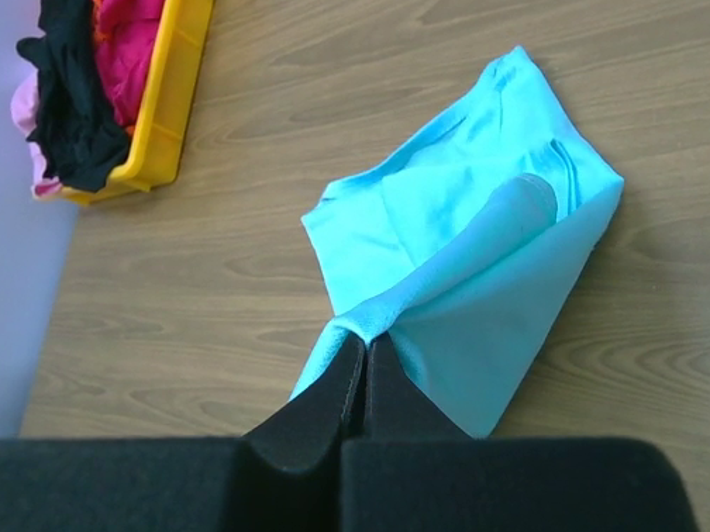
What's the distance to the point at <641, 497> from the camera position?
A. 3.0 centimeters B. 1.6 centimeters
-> A
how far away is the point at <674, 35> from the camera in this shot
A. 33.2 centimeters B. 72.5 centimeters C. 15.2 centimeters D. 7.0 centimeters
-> A
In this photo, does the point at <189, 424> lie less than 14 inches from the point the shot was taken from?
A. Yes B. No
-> B
